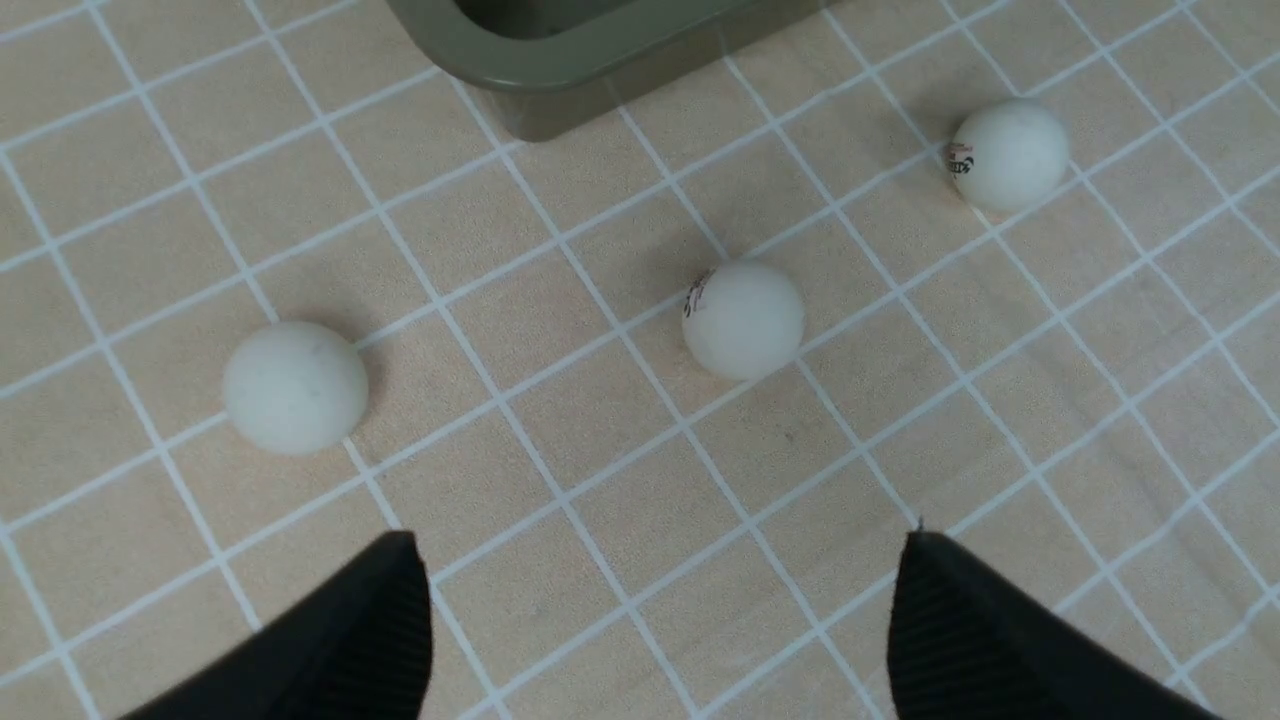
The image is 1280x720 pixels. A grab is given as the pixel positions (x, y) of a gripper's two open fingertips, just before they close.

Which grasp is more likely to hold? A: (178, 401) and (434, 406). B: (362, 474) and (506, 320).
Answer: A

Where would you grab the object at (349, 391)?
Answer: [[220, 467], [392, 342]]

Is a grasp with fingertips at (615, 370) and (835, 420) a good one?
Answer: No

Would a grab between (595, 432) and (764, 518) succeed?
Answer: No

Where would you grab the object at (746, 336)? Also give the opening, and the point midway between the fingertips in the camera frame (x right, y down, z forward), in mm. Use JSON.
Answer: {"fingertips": [[657, 286], [806, 386]], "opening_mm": 60, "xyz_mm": [30, -12, 304]}

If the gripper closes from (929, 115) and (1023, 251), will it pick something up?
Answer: Yes

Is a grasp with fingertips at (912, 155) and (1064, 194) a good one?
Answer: Yes

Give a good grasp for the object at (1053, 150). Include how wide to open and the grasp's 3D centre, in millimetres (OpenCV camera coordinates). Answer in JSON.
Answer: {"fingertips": [[927, 122], [1050, 231]], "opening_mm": 60, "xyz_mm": [128, -73, 336]}

